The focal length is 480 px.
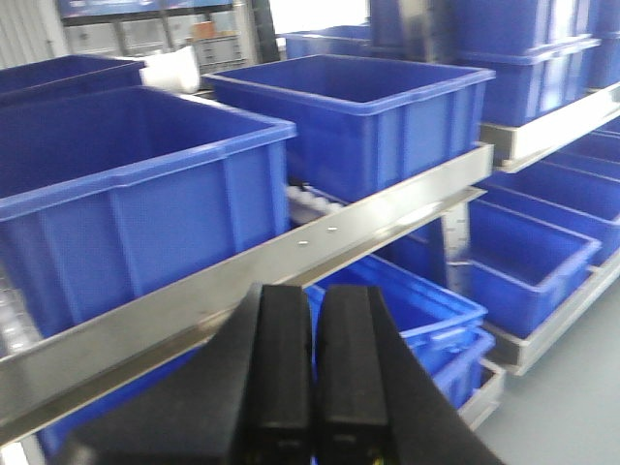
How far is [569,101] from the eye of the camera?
3.850 feet

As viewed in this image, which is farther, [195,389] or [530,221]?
[530,221]

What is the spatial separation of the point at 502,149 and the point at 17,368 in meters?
0.988

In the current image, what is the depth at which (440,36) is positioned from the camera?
1.063 m

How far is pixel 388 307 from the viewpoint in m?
1.176

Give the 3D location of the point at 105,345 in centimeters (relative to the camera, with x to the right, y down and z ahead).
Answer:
(-20.8, 14.4, 51.2)

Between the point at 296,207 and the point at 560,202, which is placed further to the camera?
the point at 560,202

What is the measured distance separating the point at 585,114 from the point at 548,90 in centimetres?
17.5

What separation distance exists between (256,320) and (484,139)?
42.52 inches

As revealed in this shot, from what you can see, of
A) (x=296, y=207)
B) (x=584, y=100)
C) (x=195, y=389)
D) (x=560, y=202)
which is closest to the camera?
(x=195, y=389)

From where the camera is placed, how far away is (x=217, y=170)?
0.573 metres

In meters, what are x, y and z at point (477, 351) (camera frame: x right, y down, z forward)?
(0.362, 0.290, 0.989)

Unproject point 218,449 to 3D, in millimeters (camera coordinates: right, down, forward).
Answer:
(-10, 29, 58)

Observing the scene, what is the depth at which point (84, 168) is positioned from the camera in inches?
35.62

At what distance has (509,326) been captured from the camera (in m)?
1.245

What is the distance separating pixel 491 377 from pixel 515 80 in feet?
2.182

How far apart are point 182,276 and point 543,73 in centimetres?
90.0

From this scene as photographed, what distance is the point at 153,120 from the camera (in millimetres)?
906

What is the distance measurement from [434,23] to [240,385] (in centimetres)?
109.2

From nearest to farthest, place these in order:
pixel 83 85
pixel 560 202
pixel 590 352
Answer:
pixel 83 85 → pixel 590 352 → pixel 560 202

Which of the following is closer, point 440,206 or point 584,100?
point 440,206

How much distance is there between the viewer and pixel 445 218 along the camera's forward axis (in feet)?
3.667

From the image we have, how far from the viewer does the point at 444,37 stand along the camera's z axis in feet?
3.538
